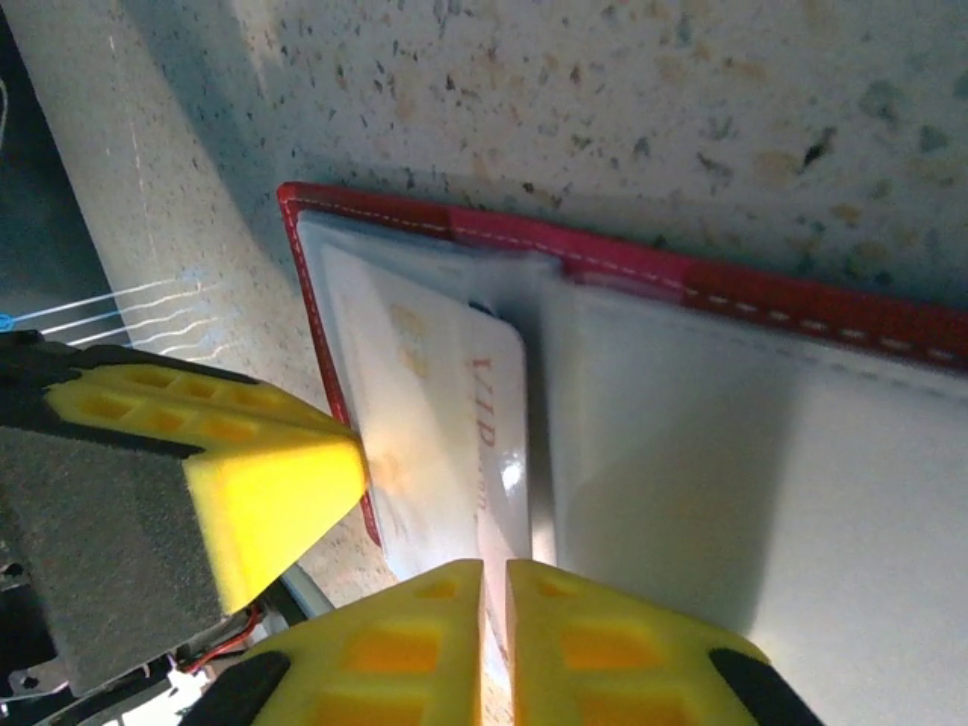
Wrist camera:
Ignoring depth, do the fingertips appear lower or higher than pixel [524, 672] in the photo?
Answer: higher
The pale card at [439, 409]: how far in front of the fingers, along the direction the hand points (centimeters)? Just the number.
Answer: 1.5
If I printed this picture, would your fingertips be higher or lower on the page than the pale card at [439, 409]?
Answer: lower
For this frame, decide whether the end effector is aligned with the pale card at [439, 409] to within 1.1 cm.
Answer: no
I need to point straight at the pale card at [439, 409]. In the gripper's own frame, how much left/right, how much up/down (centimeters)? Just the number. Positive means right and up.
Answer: (-0.9, 2.4)
